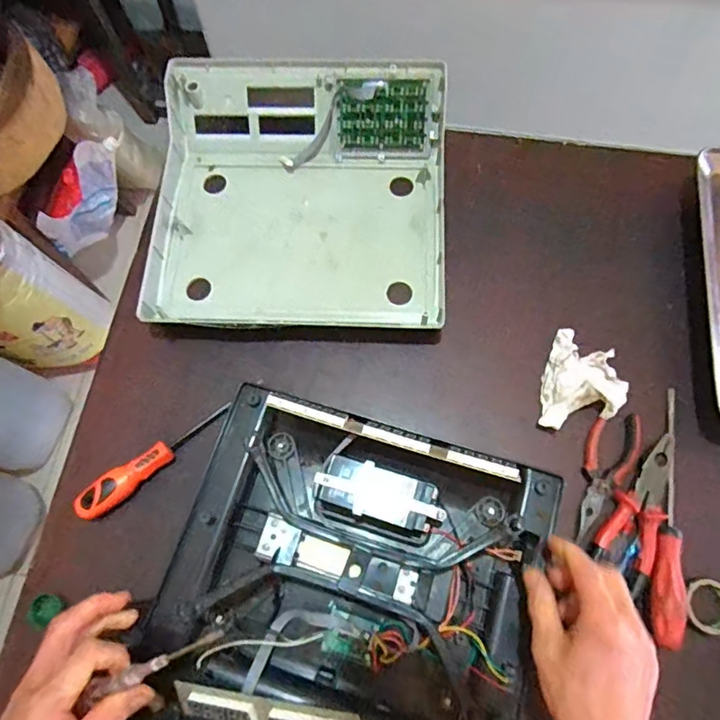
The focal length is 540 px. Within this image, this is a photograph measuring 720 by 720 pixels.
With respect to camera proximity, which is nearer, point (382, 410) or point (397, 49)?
point (382, 410)

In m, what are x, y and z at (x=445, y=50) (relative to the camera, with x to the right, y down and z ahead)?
(0.195, -0.701, 1.215)

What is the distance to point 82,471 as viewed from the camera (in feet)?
1.883

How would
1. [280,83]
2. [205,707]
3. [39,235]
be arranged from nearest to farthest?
[205,707], [280,83], [39,235]

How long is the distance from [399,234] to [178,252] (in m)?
0.270

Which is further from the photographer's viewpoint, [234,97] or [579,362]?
[234,97]

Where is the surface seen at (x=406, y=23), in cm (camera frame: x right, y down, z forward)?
(10.0, -72.7, 116.1)

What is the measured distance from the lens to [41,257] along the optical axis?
1.147m

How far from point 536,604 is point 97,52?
209.6 cm

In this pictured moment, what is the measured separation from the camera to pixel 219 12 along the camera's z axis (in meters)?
1.057

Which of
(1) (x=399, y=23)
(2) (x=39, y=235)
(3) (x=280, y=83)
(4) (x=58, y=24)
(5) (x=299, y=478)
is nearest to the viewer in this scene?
(5) (x=299, y=478)

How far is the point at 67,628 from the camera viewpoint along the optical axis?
421mm

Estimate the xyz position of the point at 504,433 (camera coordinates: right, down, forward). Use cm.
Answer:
(15.7, 8.0, 58.3)

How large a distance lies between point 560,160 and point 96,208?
1228 millimetres

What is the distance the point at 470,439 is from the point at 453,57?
101.4 cm

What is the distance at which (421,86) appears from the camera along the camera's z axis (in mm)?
662

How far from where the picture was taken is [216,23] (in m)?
1.073

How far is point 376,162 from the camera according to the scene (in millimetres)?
699

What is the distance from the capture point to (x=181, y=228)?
0.664 meters

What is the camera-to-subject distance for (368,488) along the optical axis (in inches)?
19.54

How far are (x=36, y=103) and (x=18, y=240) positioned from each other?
11.61 inches

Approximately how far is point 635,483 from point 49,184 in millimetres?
1293

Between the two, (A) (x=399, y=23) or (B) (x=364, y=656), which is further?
(A) (x=399, y=23)
